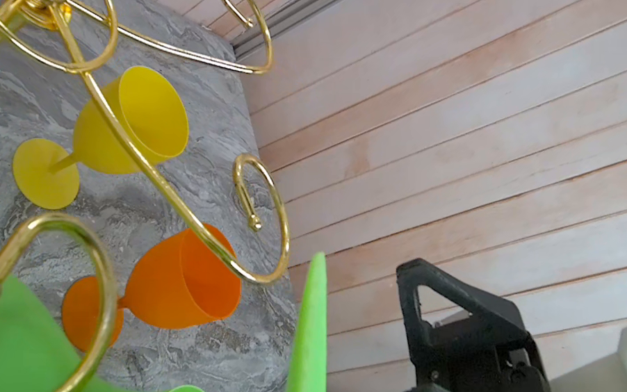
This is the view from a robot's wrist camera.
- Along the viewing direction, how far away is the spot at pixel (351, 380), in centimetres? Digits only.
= 89.4
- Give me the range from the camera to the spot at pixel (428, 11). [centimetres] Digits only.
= 81.6
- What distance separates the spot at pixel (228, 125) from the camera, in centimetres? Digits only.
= 81.7
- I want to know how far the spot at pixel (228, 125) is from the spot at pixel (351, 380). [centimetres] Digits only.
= 49.7
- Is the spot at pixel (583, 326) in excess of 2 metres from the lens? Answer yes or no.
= No.
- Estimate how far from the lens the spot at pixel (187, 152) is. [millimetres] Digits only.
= 697
